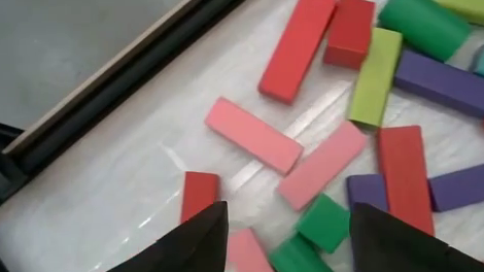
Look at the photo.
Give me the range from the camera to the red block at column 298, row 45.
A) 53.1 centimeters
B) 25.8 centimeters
B
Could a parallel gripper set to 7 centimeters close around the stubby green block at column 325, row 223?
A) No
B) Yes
B
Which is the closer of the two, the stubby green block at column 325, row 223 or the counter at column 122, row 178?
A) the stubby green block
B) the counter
A
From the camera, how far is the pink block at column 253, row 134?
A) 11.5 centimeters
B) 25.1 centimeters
B
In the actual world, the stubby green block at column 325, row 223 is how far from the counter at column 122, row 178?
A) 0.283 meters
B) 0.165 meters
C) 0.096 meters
B
